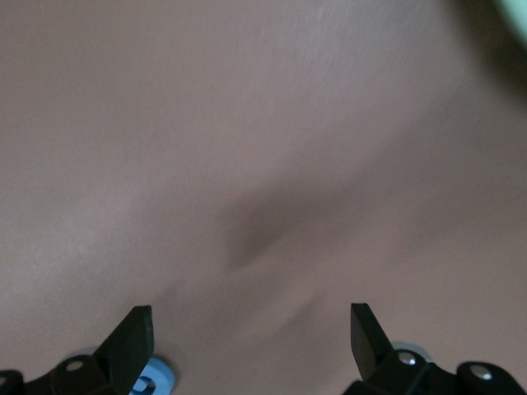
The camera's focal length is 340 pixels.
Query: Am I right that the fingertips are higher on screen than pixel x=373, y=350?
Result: Yes.
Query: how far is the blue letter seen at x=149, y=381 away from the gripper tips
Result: 96 mm from the fingertips.
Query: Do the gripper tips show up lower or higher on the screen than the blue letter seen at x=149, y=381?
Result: In the picture, the gripper tips appear higher than the blue letter seen at x=149, y=381.
